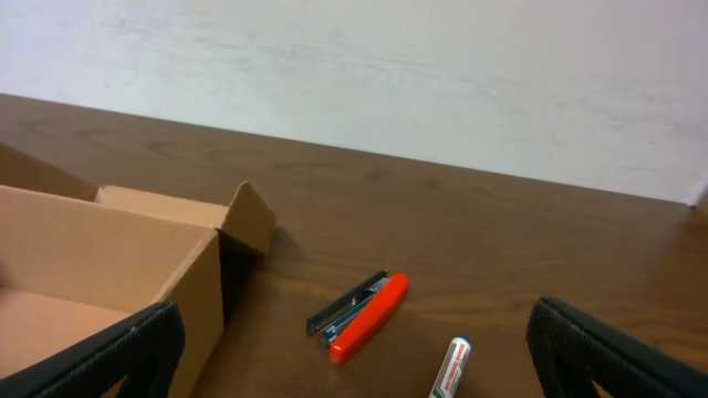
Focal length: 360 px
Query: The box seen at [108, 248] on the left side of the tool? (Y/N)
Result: Y
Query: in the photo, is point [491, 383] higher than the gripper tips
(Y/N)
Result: N.
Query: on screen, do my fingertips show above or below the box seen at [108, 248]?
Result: In the picture, the fingertips are below the box seen at [108, 248].
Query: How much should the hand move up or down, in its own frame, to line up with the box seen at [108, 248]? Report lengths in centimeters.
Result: Move 6.6 centimeters down.
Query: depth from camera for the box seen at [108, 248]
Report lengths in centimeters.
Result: Its depth is about 25.1 centimeters.
